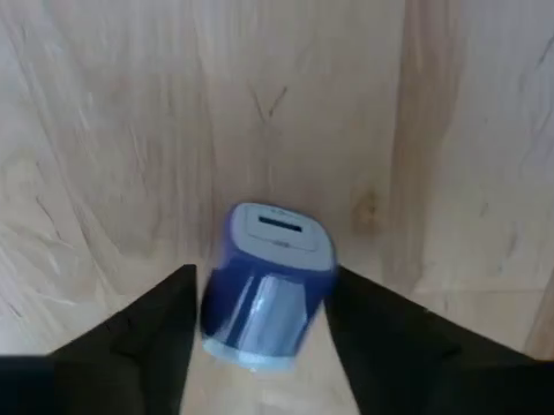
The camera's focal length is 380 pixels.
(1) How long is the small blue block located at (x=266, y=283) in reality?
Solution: 43 mm
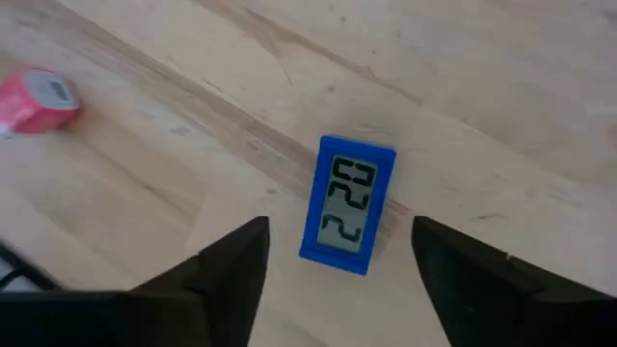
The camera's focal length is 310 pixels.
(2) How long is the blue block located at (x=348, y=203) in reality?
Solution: 61 mm
